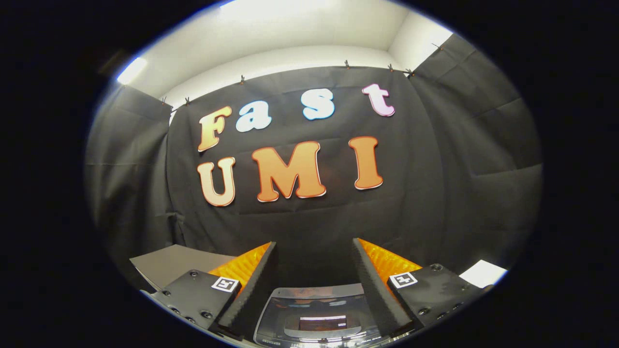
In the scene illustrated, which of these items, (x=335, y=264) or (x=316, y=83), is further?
(x=316, y=83)

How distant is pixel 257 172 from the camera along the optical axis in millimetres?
817

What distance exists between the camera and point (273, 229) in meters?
0.795

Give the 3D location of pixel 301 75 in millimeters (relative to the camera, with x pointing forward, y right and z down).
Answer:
(875, -88, -818)

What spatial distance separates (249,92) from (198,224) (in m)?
1.144

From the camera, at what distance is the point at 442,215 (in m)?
0.773

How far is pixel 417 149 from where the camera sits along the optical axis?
31.66 inches

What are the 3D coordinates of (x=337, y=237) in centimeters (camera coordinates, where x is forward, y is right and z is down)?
(78.5, 12.8, 38.4)

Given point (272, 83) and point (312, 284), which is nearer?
point (312, 284)

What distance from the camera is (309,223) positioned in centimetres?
79.3

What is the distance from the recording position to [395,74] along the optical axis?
0.854m

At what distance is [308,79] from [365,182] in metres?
0.869

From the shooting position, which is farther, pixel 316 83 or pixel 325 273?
pixel 316 83

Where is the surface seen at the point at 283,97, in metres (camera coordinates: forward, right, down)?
(0.866, -0.195, -0.582)

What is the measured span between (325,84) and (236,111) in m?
0.632

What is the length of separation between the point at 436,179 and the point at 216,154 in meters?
1.439

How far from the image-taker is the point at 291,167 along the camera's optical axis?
80.9 centimetres

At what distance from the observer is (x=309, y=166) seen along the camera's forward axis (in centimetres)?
80.9

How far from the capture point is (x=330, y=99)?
846 mm

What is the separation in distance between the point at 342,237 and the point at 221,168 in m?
0.848

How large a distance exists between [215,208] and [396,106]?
140.4cm
